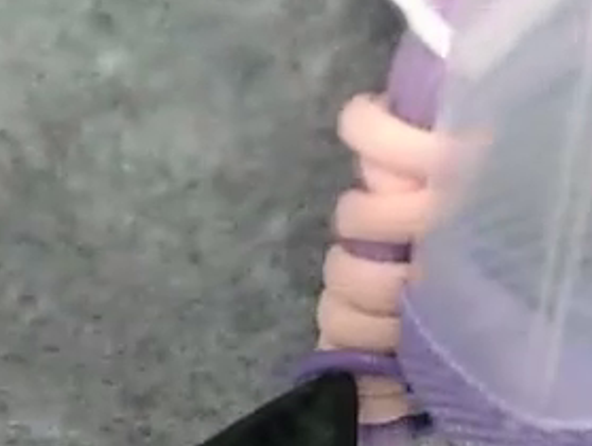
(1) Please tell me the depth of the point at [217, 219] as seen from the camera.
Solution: That's 0.128 m.
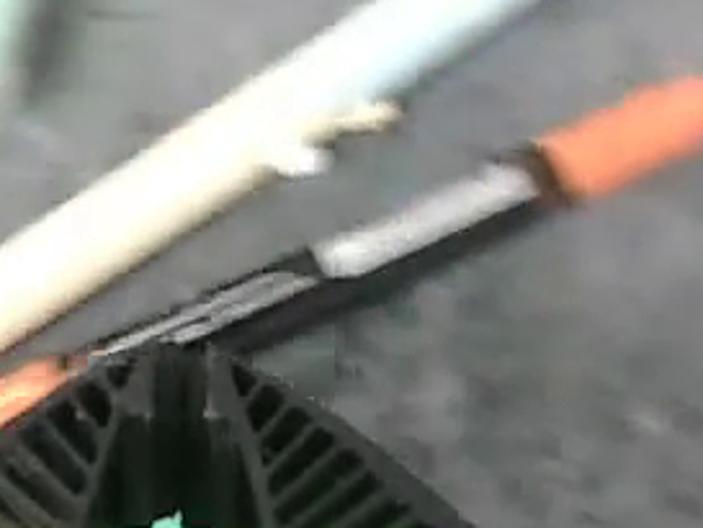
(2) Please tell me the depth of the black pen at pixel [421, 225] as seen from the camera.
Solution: That's 0.159 m.
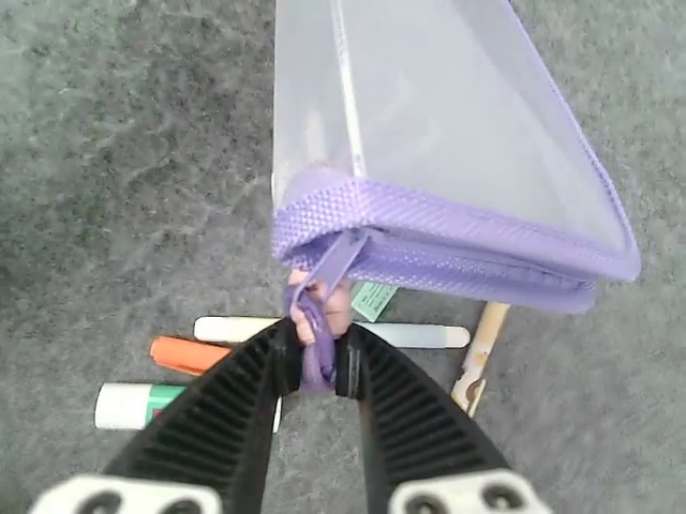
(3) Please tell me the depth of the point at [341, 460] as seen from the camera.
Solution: That's 0.252 m.
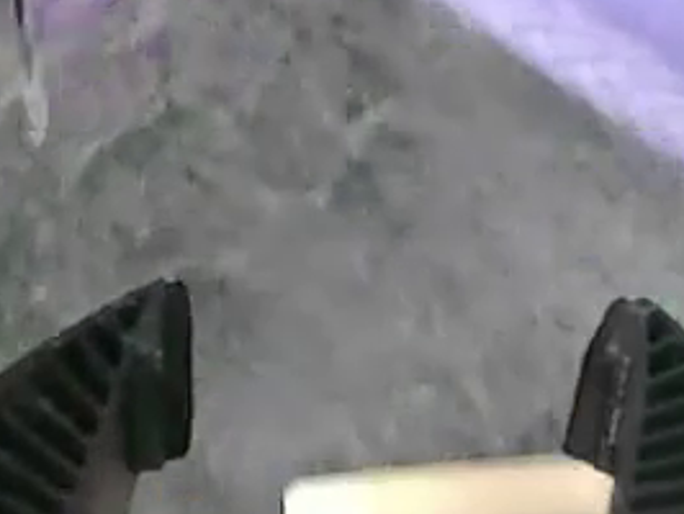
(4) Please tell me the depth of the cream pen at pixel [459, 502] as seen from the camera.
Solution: That's 0.218 m.
